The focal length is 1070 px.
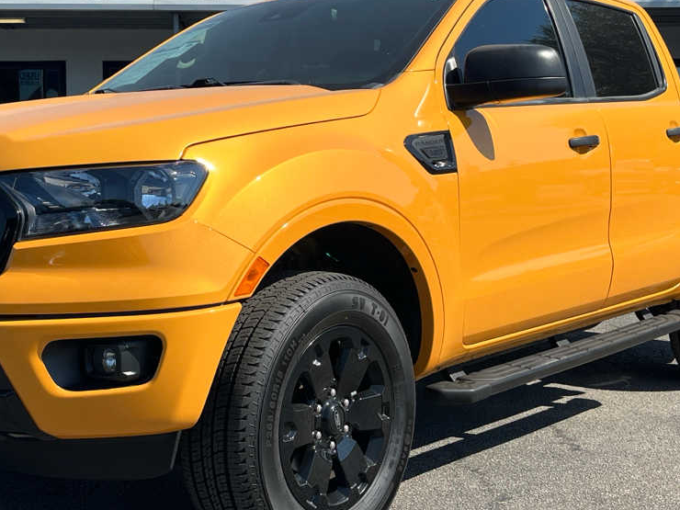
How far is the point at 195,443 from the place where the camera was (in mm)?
2967

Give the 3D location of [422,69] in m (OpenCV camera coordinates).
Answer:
(0.29, -0.65, 3.76)

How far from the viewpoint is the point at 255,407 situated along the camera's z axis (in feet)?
9.61

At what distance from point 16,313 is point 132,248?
0.34m

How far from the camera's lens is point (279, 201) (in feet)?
9.96

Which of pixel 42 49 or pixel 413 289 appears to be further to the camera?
pixel 42 49

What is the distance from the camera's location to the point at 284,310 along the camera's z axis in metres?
3.03

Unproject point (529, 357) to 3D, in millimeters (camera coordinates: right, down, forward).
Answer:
(730, 395, 4233)

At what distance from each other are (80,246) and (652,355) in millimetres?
4651

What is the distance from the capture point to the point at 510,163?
3936 millimetres

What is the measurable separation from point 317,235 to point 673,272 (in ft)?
7.65

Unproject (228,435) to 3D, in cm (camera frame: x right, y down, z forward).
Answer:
(-30, 49, 292)

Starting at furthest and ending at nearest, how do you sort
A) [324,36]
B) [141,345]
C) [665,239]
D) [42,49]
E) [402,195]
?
[42,49] → [665,239] → [324,36] → [402,195] → [141,345]

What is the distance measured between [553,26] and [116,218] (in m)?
2.53

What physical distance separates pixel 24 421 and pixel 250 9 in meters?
2.54

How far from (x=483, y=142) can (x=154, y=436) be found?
1.67 m

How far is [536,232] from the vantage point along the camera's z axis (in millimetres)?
4067

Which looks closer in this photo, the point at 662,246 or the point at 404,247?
the point at 404,247

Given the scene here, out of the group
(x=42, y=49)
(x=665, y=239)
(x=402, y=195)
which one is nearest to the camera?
(x=402, y=195)

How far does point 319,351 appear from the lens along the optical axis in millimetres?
3209

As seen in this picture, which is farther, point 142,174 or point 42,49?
point 42,49

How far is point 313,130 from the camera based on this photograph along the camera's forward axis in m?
3.24

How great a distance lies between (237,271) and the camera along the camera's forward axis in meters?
2.91
